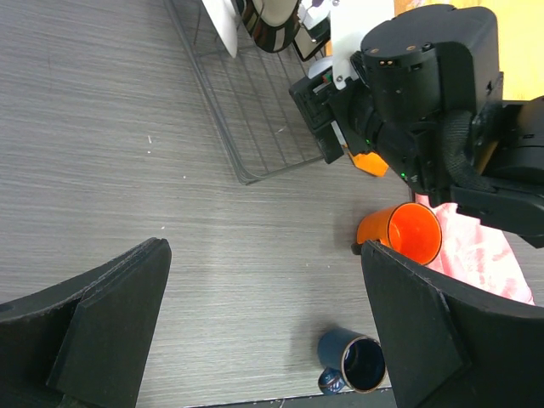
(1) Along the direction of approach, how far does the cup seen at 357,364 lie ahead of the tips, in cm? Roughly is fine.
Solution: 3 cm ahead.
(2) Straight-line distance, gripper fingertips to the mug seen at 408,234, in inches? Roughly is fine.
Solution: 16 in.
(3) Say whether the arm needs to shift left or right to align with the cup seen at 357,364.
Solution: right
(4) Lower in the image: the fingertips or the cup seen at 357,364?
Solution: The cup seen at 357,364 is lower in the image.
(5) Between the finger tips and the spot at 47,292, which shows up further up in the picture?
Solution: The finger tips are further up in the picture.
